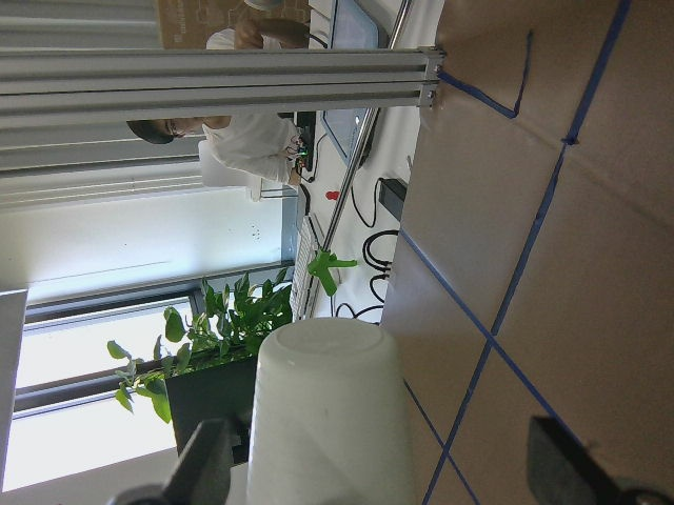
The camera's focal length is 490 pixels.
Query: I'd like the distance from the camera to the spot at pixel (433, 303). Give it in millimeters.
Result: Roughly 695 millimeters from the viewpoint.
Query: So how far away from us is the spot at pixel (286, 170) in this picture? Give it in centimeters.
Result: Roughly 164.0 centimeters.
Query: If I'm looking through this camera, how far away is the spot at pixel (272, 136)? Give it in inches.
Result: 61.9 inches from the camera.
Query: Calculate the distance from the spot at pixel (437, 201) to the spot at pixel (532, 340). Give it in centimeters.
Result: That's roughly 21.6 centimeters.
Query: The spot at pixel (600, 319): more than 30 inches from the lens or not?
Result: no
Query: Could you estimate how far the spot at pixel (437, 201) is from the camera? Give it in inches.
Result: Roughly 25.3 inches.
